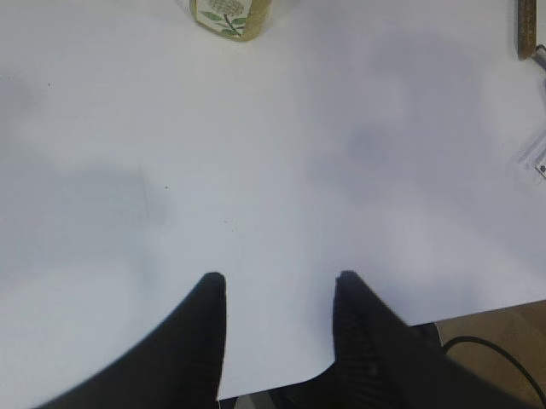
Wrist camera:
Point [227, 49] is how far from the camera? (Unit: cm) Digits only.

34.7

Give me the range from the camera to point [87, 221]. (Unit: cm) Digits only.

30.9

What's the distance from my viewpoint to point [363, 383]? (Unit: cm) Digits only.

9.0

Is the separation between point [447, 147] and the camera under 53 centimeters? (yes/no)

yes

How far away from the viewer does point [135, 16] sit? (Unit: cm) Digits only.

33.7

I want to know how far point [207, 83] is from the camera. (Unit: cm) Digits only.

34.0

